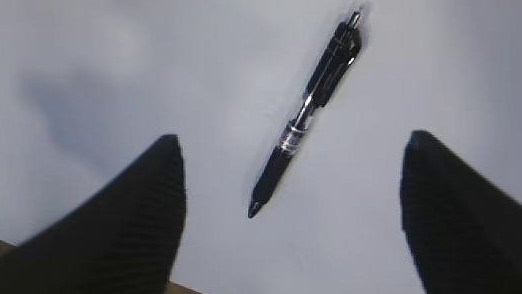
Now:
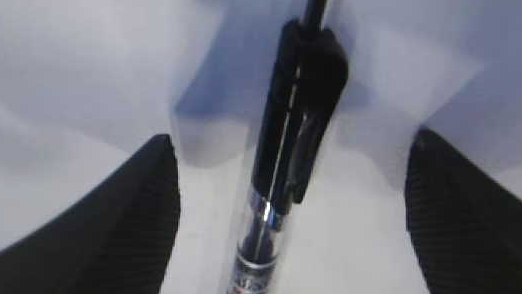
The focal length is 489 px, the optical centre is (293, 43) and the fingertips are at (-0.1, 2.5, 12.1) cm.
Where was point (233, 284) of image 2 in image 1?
[280, 139]
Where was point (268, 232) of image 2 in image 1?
[306, 114]
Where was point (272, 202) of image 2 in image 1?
[312, 97]
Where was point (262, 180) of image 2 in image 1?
[311, 85]
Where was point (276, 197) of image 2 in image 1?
[315, 96]
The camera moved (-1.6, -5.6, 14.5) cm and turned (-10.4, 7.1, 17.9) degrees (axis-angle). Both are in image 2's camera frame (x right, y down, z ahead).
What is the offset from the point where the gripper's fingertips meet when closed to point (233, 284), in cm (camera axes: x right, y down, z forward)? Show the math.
Match in image 1: (280, 139)
Lens distortion: small
Without the rotation = (280, 139) rotated by (10.4, -7.1, -17.9) degrees = (237, 59)
Parallax in y = 59 - 284 = -225 px
Pixels from centre = 59 - 43 = 16 px
Depth = (focal length * move down - pixels from centre * move ahead) / parallax = (489 * (-5.6) - 16 * 14.5) / (-225) = (-2738.4 - 232) / (-225) = -2970.4 / (-225) = 13.2 cm
Right of the camera = (x - centre x) * depth / focal length = (233 - 293) * 13.2 / 489 = -1.6 cm
Down from the camera = (y - centre y) * depth / focal length = (284 - 43) * 13.2 / 489 = 6.5 cm
Offset = (right, down, depth) - fingertips = (-1.6, 6.5, 13.2) - (-0.1, 2.5, 12.1) = (-1.5, 4.0, 1.1) cm
Between the fingers? no
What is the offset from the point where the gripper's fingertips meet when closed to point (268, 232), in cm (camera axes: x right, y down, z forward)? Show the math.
Match in image 1: (306, 114)
Lens distortion: small
Without the rotation = (306, 114) rotated by (10.4, -7.1, -17.9) degrees = (254, 28)
Parallax in y = 28 - 232 = -204 px
Pixels from centre = 28 - 43 = -15 px
Depth = (focal length * move down - pixels from centre * move ahead) / parallax = (489 * (-5.6) - (-15) * 14.5) / (-204) = (-2738.4 - (-217.5)) / (-204) = -2520.9 / (-204) = 12.4 cm
Right of the camera = (x - centre x) * depth / focal length = (268 - 293) * 12.4 / 489 = -0.6 cm
Down from the camera = (y - centre y) * depth / focal length = (232 - 43) * 12.4 / 489 = 4.8 cm
Offset = (right, down, depth) - fingertips = (-0.6, 4.8, 12.4) - (-0.1, 2.5, 12.1) = (-0.5, 2.3, 0.3) cm
Between the fingers? no
